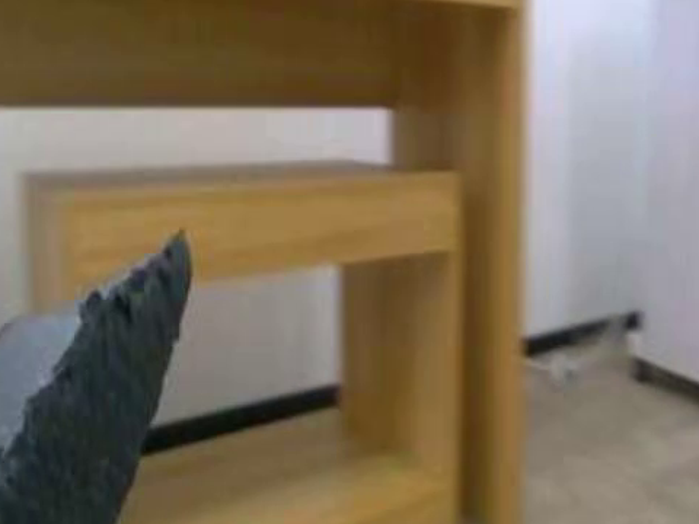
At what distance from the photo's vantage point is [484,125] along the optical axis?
1.142 metres

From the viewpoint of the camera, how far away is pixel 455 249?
3.659ft

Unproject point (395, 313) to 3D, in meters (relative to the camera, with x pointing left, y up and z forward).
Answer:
(-0.083, -0.069, 1.259)

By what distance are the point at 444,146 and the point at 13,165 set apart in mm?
813

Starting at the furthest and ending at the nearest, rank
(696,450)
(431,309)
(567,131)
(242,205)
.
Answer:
(567,131) > (696,450) > (431,309) > (242,205)

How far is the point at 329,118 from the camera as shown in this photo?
1732 mm

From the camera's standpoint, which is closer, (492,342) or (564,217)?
(492,342)

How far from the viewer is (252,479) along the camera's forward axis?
1213 mm

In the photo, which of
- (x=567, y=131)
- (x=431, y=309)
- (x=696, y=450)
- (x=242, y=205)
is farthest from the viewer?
(x=567, y=131)

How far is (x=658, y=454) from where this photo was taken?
1.466 m

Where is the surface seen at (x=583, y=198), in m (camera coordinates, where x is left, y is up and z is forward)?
(-0.739, 0.151, 2.182)

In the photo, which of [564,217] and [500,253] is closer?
[500,253]

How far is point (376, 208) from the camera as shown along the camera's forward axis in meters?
1.037

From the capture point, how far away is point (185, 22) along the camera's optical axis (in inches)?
45.82

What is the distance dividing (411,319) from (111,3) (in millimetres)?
600

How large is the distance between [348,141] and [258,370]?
0.467 m

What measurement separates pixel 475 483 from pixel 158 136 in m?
0.850

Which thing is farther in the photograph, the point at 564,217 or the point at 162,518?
the point at 564,217

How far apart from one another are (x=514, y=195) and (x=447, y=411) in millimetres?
285

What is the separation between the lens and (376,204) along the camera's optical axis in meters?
1.035

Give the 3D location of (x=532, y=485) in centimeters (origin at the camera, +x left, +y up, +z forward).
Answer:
(-36.1, -33.2, 137.2)

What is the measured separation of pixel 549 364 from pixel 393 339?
911mm

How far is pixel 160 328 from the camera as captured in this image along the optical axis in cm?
11.4
